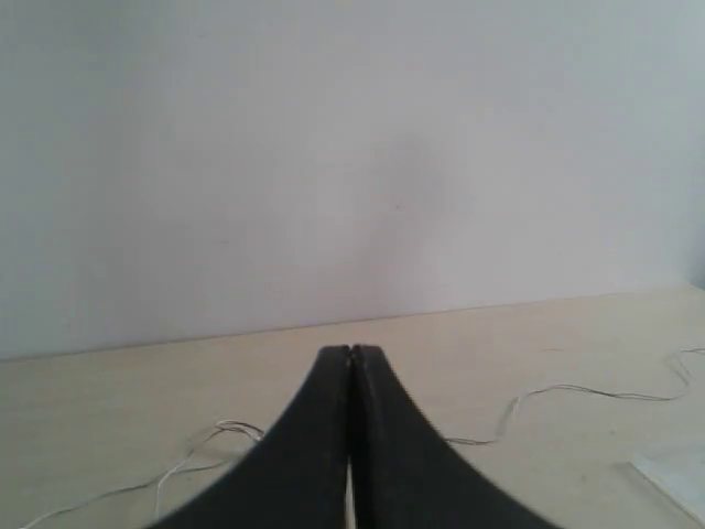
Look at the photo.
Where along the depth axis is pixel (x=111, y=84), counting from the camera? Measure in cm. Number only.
56.8
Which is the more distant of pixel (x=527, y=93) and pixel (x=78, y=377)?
pixel (x=527, y=93)
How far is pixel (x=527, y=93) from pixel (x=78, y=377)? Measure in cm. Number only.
67.3
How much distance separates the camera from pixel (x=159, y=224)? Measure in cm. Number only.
62.8
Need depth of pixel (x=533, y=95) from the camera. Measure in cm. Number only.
77.5
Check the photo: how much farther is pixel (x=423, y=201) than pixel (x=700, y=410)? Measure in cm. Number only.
16.0
